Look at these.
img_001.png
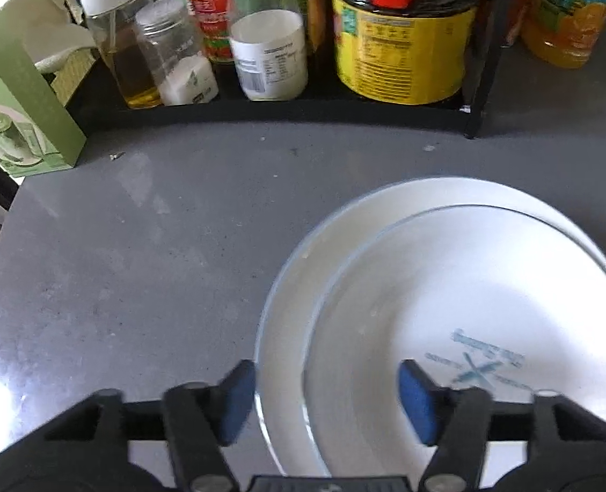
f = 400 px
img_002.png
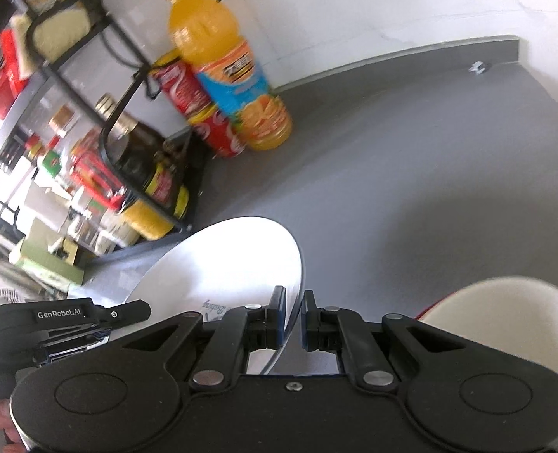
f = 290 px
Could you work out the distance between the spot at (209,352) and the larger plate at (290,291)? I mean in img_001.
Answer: 0.070 m
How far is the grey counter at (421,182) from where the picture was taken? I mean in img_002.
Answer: 0.288 m
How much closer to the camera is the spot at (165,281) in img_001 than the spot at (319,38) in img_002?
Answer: 0.097 m
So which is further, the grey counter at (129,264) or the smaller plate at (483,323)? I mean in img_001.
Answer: the grey counter
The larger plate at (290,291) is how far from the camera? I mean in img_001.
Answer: 0.192 m
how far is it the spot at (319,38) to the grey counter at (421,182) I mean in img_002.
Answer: 0.249 m
